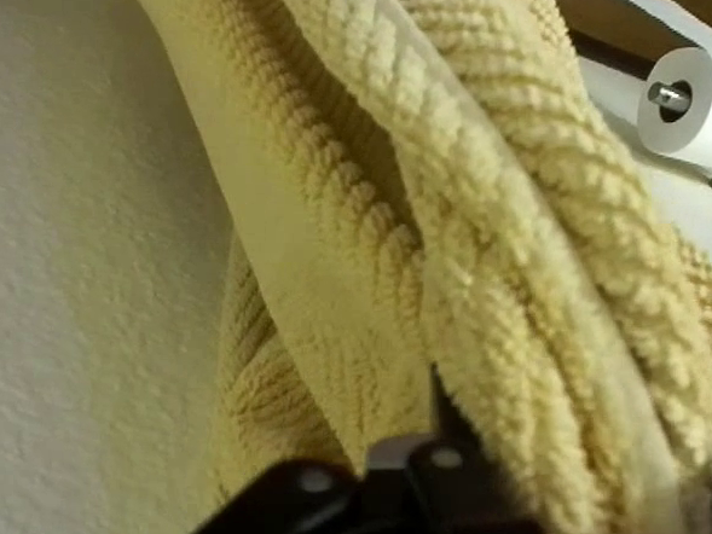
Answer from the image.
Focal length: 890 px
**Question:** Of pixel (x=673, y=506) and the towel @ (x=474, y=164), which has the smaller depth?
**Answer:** pixel (x=673, y=506)

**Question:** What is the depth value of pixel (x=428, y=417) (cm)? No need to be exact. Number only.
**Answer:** 15

